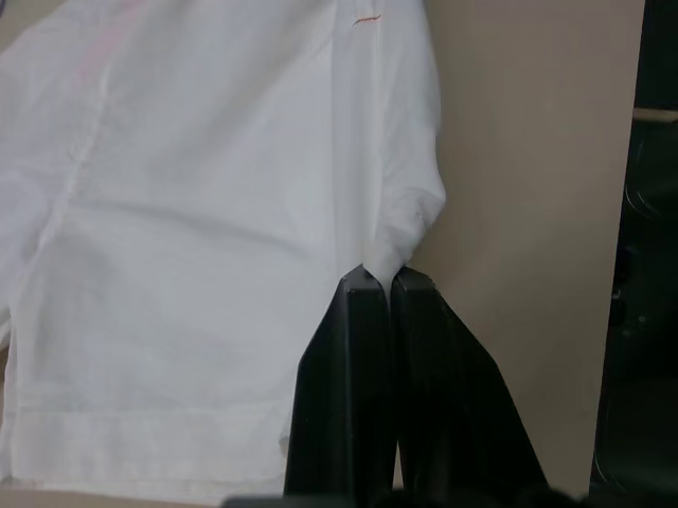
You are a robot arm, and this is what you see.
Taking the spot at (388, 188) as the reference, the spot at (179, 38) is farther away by 14 cm.
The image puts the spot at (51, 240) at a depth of 23 cm.
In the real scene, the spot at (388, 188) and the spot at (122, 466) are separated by 15 cm, point to point.
